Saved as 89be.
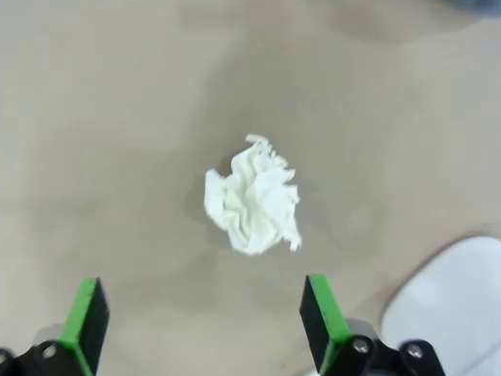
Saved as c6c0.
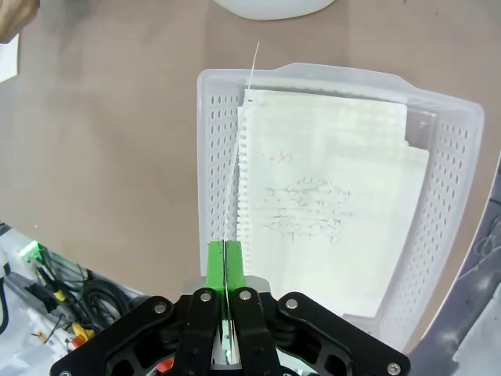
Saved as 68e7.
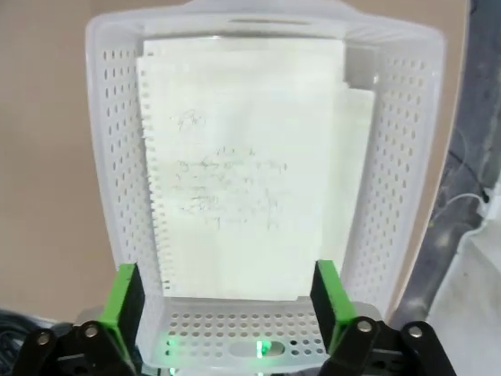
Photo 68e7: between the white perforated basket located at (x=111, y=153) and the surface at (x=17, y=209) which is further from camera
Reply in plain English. The farther one is the surface at (x=17, y=209).
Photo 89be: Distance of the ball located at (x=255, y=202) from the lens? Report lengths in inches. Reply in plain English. The ball located at (x=255, y=202) sits about 7.4 in away.
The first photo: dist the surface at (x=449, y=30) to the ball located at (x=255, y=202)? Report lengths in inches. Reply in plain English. They're about 5.9 in apart.
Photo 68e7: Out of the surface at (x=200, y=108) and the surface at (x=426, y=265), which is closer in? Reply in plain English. Pretty sure it's the surface at (x=200, y=108).
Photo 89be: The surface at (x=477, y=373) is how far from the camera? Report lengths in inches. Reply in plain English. I'd estimate 5.7 in.
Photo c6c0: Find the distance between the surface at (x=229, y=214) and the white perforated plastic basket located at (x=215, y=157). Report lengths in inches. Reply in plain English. It comes to 3.0 in.
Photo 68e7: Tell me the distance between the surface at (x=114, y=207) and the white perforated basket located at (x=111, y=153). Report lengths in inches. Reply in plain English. Best guess: 1.4 in.
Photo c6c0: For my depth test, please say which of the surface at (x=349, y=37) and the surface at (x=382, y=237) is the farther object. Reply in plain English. The farther one is the surface at (x=382, y=237).
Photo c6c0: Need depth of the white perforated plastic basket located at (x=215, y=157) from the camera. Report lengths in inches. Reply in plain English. Its depth is about 9.3 in.
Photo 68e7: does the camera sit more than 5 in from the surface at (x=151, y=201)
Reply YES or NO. YES.
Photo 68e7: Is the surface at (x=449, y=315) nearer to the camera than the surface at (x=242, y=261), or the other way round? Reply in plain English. Pretty sure it's the surface at (x=242, y=261).
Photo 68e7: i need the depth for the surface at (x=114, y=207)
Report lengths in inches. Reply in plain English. 8.0 in or so.
